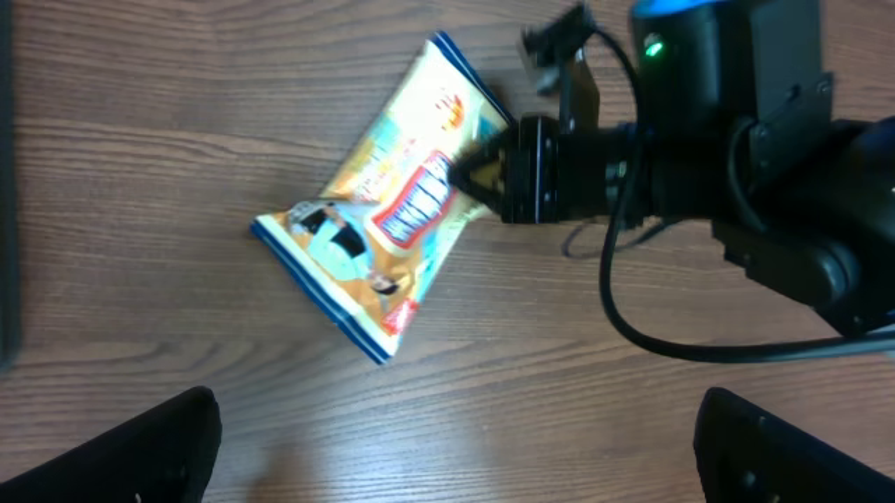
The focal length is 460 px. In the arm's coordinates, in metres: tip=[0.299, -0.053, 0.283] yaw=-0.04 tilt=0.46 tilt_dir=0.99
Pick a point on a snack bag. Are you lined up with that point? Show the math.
Snack bag: pixel (361, 242)
Going straight down, the gripper lands at: (361, 275)
Error right in the picture ~ -0.001 m
Error up in the picture ~ 0.025 m
Picture right, in the arm's axes = (cos(yaw), sin(yaw)) = (cos(-0.04), sin(-0.04)) = (0.999, -0.040)
Picture up, in the arm's axes = (-sin(yaw), cos(yaw)) = (0.040, 0.999)
Move = error right * picture right + error up * picture up = -0.001 * (0.999, -0.040) + 0.025 * (0.040, 0.999) = (0.000, 0.025) m
New position = tip + move = (0.299, -0.053) + (0.000, 0.025) = (0.299, -0.028) m
Distance to move = sqrt(0.000**2 + 0.025**2) = 0.025 m
Lined up (within 0.02 m)? 0.025 >= 0.02, so no
